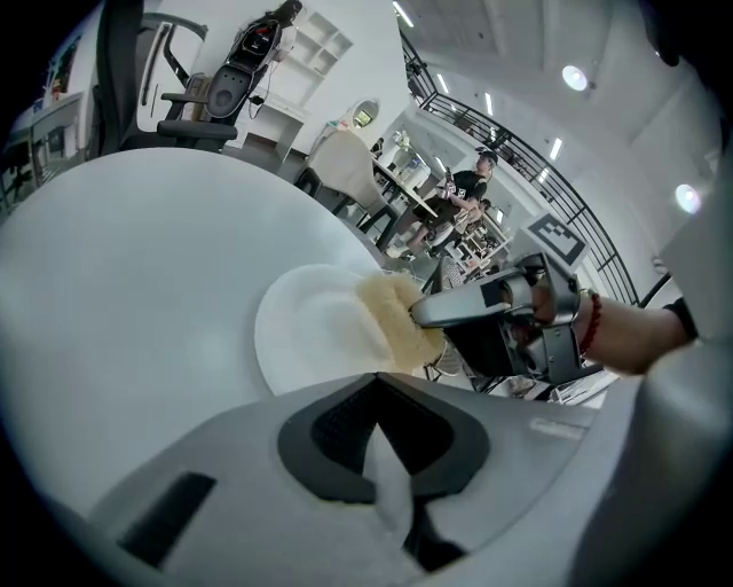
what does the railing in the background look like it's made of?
it looks like it's made of metal.
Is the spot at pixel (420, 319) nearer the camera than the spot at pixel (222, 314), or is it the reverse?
The spot at pixel (222, 314).
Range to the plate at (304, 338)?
13 centimetres.
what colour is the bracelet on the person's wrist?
the bracelet is red.
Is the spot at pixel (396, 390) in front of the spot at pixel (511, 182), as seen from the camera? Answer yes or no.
Yes.
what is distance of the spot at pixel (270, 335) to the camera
11 centimetres.
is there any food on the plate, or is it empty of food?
no food on it
